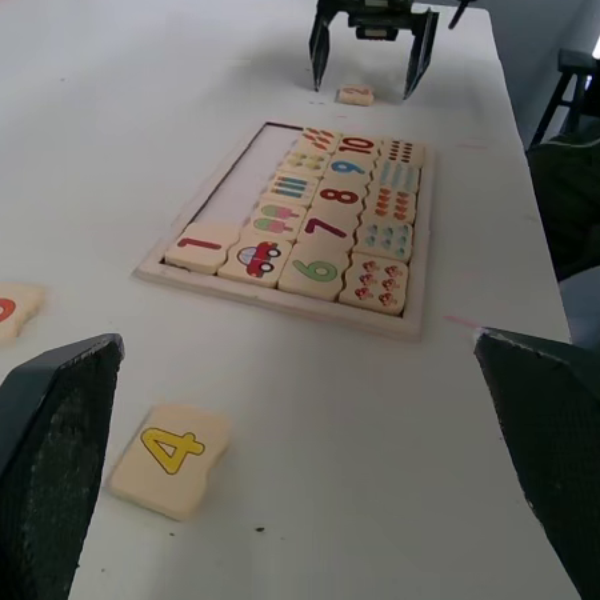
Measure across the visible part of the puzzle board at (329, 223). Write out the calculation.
Actual span ~ 12.8 cm
Edges: (197, 194), (429, 245)
Apparent span = sqrt((429 - 197)**2 + (245 - 194)**2) = 238 px
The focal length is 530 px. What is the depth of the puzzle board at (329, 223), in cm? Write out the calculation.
Depth = focal length * actual span / apparent span = 530 * 12.8 / 238 = 28.5 cm
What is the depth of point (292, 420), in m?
0.18
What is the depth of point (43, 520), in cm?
6.4
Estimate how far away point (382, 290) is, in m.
0.24
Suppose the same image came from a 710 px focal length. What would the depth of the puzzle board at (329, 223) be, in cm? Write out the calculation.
Depth = focal length * actual span / apparent span = 710 * 12.8 / 238 = 38.2 cm
